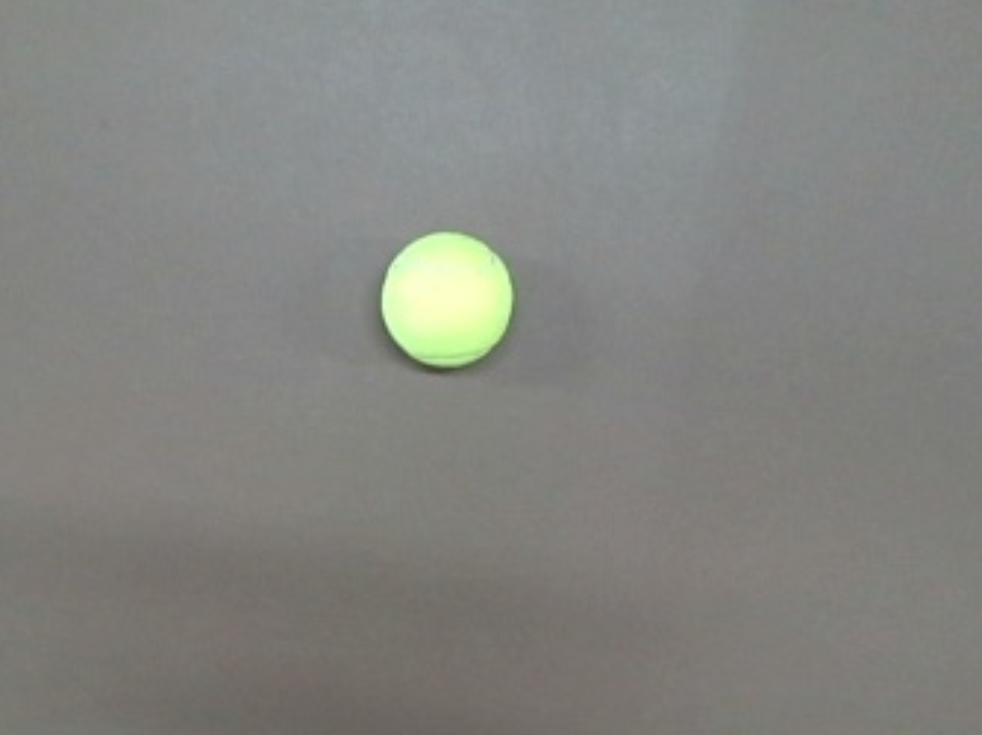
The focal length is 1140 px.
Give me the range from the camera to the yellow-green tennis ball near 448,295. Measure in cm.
55.7 cm
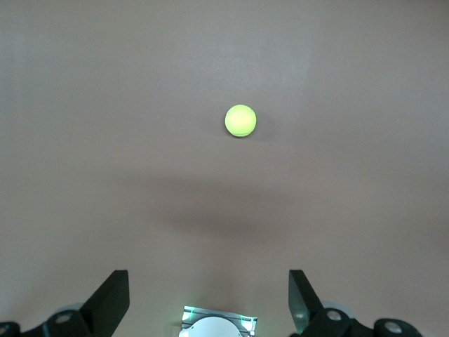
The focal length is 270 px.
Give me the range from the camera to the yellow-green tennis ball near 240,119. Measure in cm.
55.7 cm
